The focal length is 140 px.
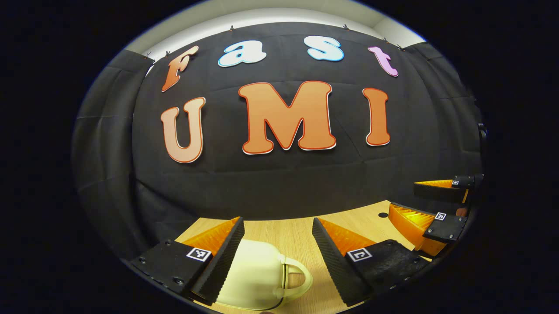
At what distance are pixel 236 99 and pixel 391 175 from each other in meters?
0.915

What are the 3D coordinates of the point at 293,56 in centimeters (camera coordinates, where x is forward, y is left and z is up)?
(46.7, -6.7, 52.1)

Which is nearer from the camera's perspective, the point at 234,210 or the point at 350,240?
the point at 350,240

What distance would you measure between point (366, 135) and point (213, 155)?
709 millimetres

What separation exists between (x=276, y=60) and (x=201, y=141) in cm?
54.0

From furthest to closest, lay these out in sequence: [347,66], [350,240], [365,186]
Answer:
1. [365,186]
2. [347,66]
3. [350,240]

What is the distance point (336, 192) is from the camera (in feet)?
2.070

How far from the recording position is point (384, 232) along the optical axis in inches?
16.56

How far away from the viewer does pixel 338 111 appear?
52.9cm

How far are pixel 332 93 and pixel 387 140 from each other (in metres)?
0.390

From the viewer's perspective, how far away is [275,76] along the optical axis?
497 millimetres

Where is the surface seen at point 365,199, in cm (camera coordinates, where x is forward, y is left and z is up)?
(65.0, -49.1, -26.3)

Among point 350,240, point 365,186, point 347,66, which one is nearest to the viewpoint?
point 350,240

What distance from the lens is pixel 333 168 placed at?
595mm

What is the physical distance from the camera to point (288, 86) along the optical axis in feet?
1.662

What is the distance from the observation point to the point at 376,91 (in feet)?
1.603

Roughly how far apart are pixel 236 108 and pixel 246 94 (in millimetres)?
80

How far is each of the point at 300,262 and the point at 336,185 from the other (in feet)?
1.400

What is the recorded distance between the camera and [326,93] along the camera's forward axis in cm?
50.4

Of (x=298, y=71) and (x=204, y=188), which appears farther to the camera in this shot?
(x=204, y=188)

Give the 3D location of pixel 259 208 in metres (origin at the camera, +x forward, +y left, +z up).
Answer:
(0.661, 0.097, -0.285)

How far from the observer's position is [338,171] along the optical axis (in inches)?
23.59

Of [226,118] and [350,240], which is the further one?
[226,118]
